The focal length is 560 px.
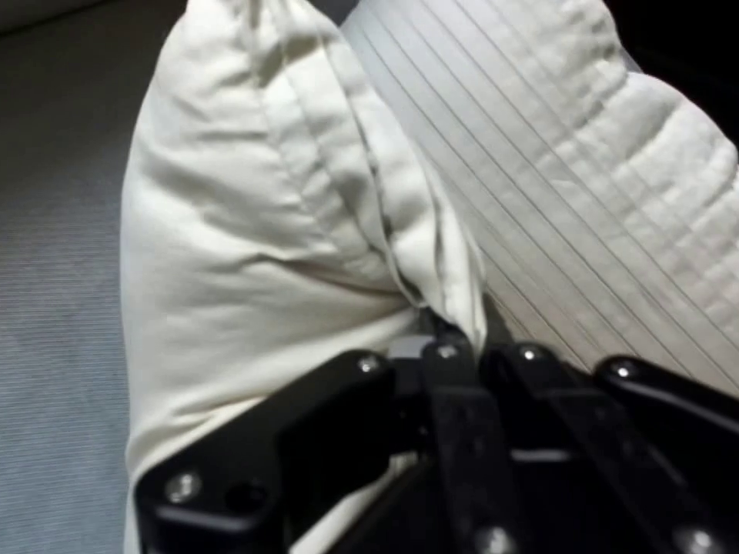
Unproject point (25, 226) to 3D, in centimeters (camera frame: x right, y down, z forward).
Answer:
(-22.9, -3.4, 36.7)

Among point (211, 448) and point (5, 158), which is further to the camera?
point (5, 158)

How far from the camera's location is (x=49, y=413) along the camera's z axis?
329mm

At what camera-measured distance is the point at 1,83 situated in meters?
0.395

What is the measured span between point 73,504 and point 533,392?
1.003ft

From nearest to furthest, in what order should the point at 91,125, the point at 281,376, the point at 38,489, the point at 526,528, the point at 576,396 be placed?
the point at 526,528 → the point at 576,396 → the point at 281,376 → the point at 38,489 → the point at 91,125

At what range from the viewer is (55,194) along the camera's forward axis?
0.384m

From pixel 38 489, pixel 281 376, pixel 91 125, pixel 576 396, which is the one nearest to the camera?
pixel 576 396

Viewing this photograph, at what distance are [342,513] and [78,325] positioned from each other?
302 mm

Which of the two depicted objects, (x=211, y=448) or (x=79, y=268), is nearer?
(x=211, y=448)

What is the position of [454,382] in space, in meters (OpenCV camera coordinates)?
(0.017, 0.021, 0.115)

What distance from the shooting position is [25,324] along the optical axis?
343 mm

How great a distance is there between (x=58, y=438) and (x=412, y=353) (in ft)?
0.923

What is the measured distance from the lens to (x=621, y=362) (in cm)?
12.6

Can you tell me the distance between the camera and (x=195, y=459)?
0.090 meters

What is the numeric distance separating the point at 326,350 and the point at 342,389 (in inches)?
1.75

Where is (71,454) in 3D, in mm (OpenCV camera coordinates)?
(-175, 105, 325)

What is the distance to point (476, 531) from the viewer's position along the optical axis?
7.0 cm

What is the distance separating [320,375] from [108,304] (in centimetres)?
30.2

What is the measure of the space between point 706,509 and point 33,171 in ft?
1.401

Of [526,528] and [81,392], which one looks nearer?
[526,528]

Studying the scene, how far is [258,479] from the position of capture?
0.088 m

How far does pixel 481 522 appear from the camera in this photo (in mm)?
72
